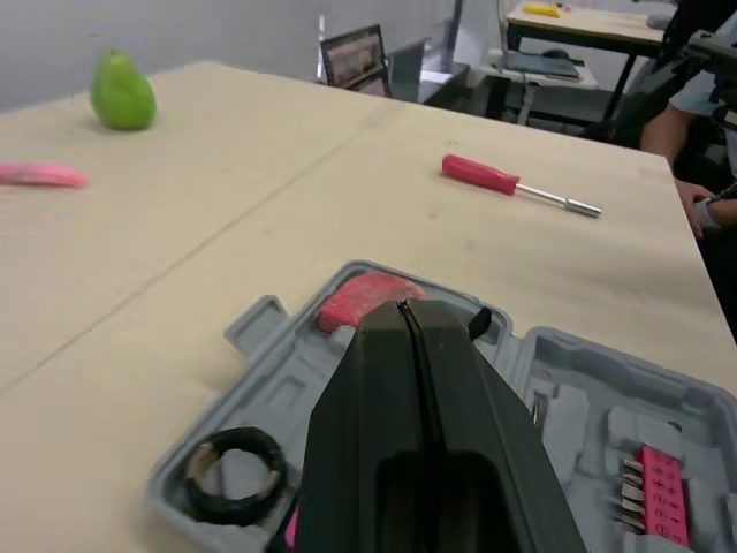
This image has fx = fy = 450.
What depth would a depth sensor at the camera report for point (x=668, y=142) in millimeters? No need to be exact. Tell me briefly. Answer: Maybe 908 millimetres.
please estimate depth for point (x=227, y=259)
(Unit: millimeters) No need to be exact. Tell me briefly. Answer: The depth is 355 millimetres.
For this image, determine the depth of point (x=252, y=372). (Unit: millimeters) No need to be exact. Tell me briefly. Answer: I'd estimate 234 millimetres.
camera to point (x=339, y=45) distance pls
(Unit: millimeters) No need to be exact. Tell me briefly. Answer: Estimated at 956 millimetres.
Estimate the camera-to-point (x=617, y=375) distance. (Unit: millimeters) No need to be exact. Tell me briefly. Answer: Its depth is about 266 millimetres.
